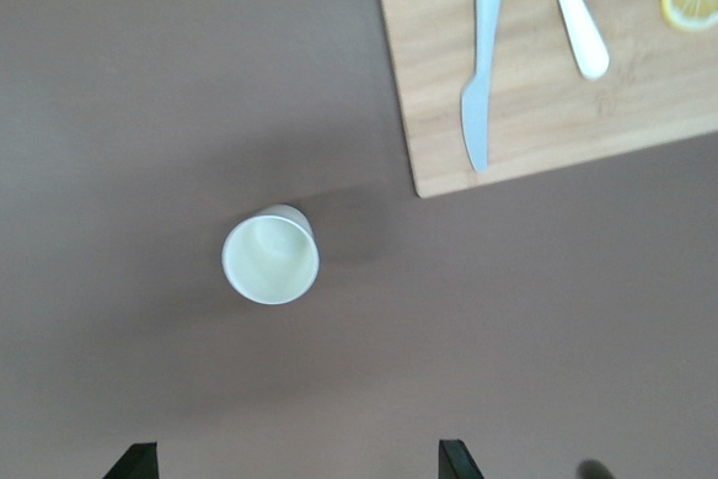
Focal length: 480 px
<question>Measure how far the cutting board at (548, 89) is from the gripper's fingertips. (Unit: metres)</question>
<answer>0.375 m</answer>
